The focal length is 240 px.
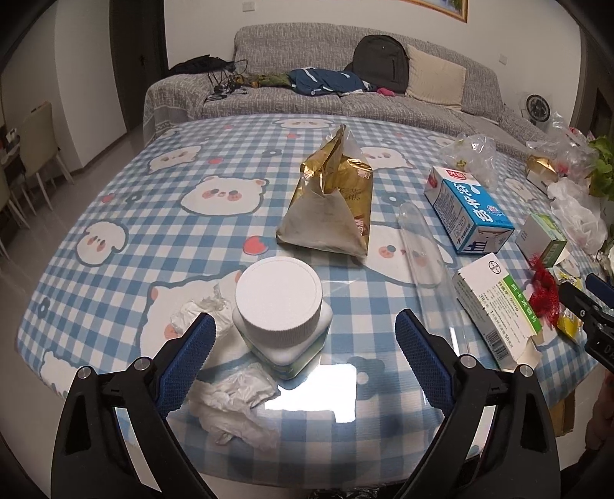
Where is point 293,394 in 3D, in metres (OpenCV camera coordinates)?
(-0.007, 0.087, 0.126)

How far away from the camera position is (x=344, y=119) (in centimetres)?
46.6

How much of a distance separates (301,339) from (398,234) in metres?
0.164

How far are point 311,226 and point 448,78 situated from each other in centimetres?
161.1

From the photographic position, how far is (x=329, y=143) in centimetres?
18.3

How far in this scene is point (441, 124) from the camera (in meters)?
0.805

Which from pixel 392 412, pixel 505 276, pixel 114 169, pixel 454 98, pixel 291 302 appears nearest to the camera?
pixel 291 302

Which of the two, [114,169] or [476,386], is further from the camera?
[114,169]

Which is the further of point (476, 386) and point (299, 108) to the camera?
point (299, 108)

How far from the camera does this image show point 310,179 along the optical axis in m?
0.155

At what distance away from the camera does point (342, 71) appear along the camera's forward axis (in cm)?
104.0

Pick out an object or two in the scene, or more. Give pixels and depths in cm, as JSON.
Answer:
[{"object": "gold bag", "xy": [330, 196], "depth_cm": 15.4}, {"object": "white-capped jar", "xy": [282, 319], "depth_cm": 8.9}]

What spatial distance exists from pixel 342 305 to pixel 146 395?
0.142 metres

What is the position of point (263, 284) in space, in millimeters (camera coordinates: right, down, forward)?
(-18, 14, 99)

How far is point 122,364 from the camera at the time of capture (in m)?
0.124

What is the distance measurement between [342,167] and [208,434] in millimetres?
295

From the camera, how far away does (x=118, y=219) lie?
0.234 m

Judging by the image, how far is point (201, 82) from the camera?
2.742 ft
